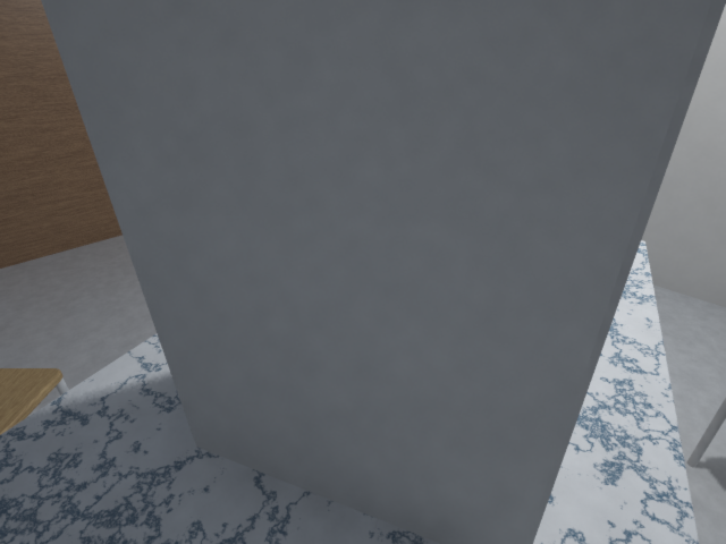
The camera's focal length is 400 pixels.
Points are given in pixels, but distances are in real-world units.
A straight line from the spot at (x=587, y=252) to the spot at (x=576, y=164) would be 51 mm long.
The spot at (x=405, y=100) appears at a camera distance of 227 mm.
The spot at (x=698, y=98) lies at roughly 2146 mm from the camera.
The spot at (x=718, y=40) appears at a camera distance of 2014 mm.
The segment joining the spot at (x=718, y=40) and the spot at (x=405, y=100) has a length of 2735 mm.
Along the camera's viewing axis, the spot at (x=337, y=175) is 266 mm out.
